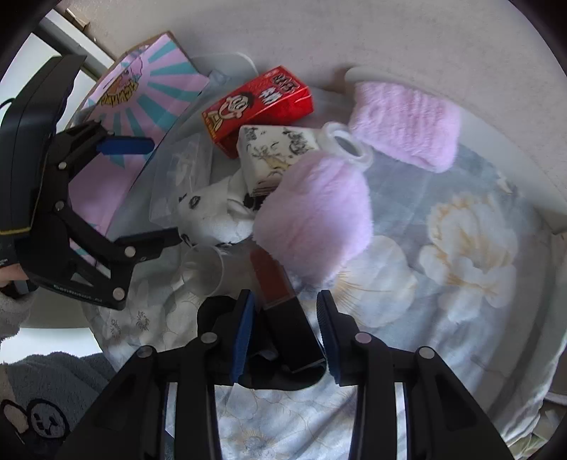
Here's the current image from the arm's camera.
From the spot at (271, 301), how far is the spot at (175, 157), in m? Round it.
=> It's about 0.15m.
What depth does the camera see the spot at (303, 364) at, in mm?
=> Its depth is about 97mm.
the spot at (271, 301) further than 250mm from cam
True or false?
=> false
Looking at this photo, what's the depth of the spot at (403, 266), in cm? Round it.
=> The camera is 12cm from the spot at (403, 266).
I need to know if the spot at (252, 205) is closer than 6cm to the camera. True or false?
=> false
